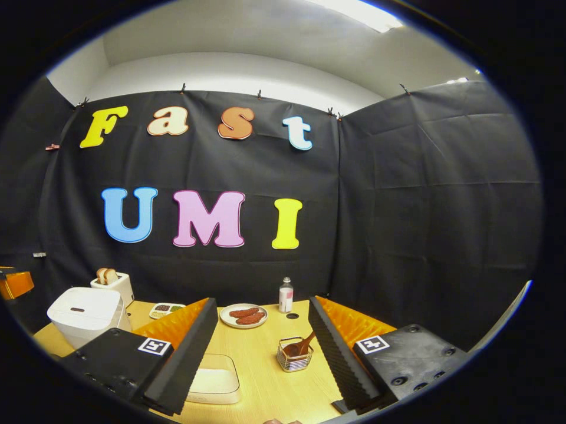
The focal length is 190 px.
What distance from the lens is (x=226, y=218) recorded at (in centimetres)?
92.7

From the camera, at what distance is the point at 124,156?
27.91 inches

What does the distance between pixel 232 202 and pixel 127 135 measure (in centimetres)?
79.6

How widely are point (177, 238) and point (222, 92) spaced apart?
3.522 ft

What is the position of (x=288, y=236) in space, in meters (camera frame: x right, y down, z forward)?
(0.030, 0.158, 1.073)

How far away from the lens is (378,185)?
1.030 metres

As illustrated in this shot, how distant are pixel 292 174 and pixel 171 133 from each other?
769 millimetres

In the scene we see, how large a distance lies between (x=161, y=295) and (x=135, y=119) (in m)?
1.167

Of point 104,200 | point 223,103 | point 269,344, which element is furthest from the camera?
point 223,103

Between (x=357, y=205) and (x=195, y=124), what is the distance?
1122 millimetres

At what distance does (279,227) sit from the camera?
1.053 m

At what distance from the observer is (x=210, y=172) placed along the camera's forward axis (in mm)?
903

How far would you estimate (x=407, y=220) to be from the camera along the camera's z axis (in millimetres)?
840

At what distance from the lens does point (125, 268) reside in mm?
671

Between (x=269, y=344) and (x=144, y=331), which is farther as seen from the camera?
(x=269, y=344)

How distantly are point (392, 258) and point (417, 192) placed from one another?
41.9 centimetres

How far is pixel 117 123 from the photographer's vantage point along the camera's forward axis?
2.185ft

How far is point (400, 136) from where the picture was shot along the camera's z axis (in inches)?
35.43

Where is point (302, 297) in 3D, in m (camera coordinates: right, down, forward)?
(0.134, 0.610, 1.086)

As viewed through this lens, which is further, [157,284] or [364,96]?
[364,96]

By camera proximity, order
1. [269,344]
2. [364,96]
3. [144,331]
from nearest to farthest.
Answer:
1. [144,331]
2. [269,344]
3. [364,96]

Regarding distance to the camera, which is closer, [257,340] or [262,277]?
[257,340]

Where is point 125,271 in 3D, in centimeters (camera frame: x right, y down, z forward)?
(-79.6, 35.0, 67.0)
